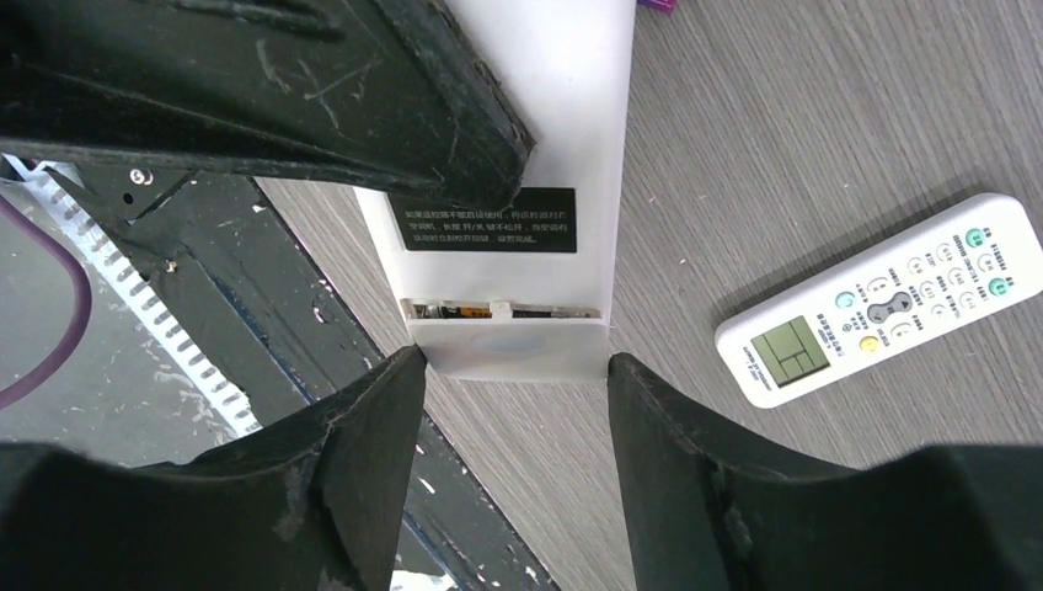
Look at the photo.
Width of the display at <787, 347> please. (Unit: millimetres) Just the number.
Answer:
25
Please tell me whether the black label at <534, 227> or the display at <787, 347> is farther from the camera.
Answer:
display
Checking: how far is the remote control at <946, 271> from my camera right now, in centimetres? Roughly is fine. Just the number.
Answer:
22
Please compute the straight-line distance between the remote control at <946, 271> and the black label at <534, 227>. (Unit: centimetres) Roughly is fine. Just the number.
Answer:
21
